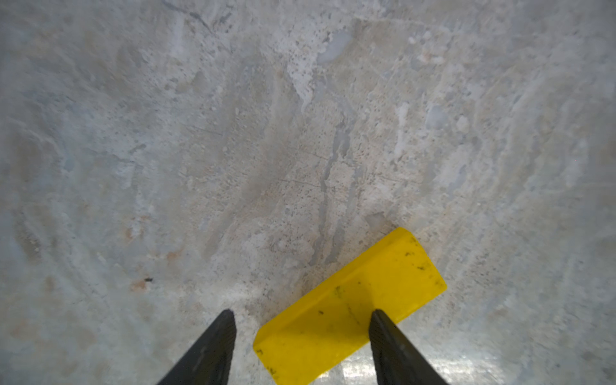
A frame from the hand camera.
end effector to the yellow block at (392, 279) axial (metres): 0.007
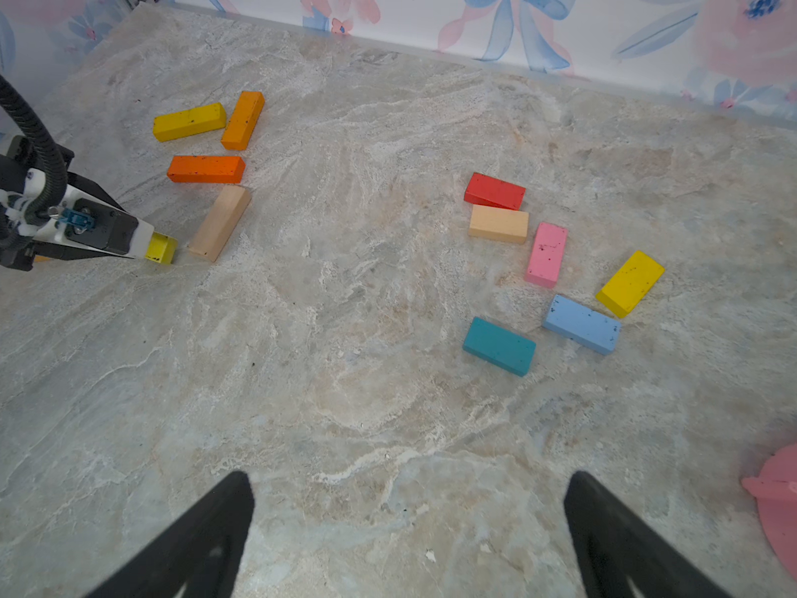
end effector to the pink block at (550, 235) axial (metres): 0.275
